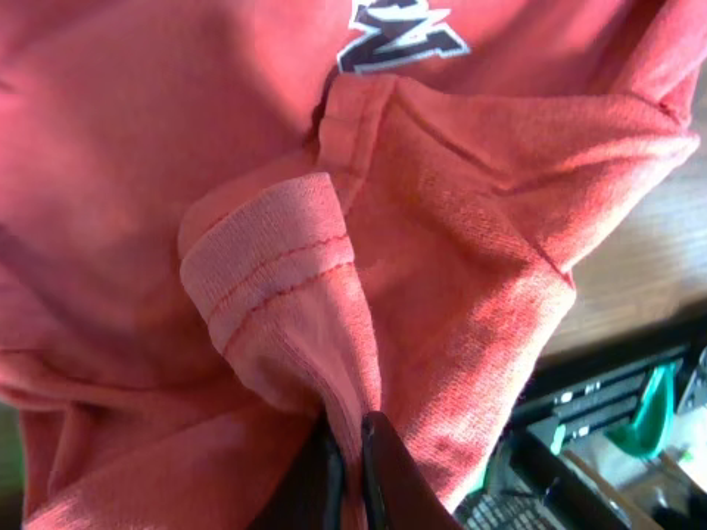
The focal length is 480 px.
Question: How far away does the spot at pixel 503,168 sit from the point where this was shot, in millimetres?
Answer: 191 millimetres

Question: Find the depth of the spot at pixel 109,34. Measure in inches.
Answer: 5.3 inches

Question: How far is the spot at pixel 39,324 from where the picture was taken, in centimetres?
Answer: 15.8 centimetres

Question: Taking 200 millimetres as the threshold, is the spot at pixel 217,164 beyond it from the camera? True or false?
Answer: false

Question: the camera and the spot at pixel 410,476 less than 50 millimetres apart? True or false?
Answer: false

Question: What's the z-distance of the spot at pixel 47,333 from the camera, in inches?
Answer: 6.3 inches

